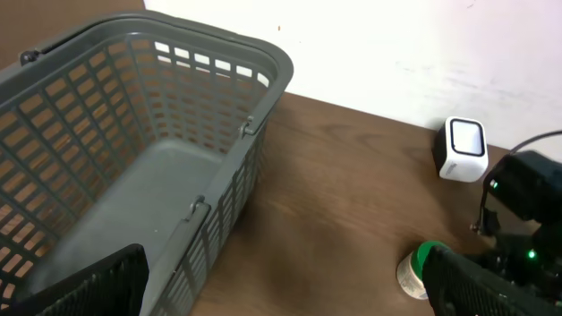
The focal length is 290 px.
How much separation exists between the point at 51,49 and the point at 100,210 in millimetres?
273

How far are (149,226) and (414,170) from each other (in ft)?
1.81

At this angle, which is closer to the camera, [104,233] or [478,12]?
[104,233]

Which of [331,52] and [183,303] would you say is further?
[331,52]

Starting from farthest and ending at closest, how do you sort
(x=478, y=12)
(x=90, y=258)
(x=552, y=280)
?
(x=478, y=12)
(x=90, y=258)
(x=552, y=280)

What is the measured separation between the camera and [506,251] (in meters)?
0.36

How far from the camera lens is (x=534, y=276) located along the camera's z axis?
1.081ft

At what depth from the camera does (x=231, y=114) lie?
49.9 centimetres

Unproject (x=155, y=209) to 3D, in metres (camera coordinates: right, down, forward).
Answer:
(-0.226, 0.092, 0.524)

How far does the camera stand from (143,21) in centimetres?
43.3

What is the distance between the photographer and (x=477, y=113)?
26.41 inches

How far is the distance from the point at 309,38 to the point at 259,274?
0.51 meters

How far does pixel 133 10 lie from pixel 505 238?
62.1cm

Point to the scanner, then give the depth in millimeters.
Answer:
[463,149], 603 millimeters

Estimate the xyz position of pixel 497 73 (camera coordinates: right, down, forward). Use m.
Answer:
(0.453, -0.176, 0.598)

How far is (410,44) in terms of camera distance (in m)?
0.61

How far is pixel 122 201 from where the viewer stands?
525 mm

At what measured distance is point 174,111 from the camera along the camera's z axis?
0.55 metres
